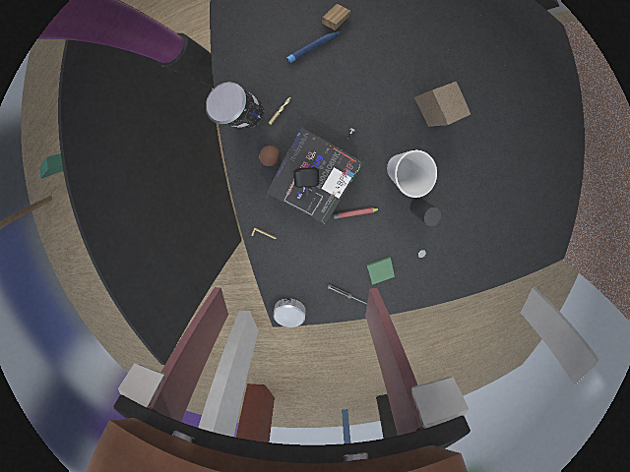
[request] For this photo, is the hex key located at 262,232 or the cup located at 412,172 closer to the camera?
A: the cup B: the hex key
[reply] A
[request] Tell me how far into the scene the plug located at 306,179 sits, measured from the camera.
A: 13 inches B: 26 inches
[reply] A
[request] What's the distance to the can located at 233,106 from the camera position?
A: 16 inches B: 10 inches
[reply] B
